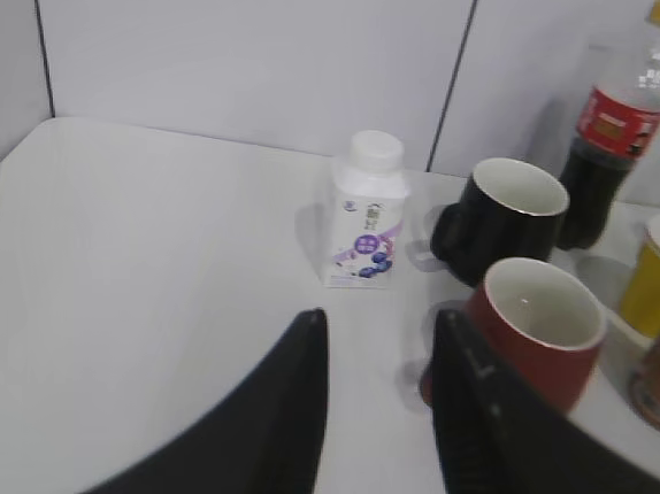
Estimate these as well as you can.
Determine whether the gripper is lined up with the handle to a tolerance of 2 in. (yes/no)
No
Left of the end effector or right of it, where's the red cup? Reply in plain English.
From what I can see, right.
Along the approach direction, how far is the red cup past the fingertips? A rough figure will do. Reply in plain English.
Around 10 in to go.
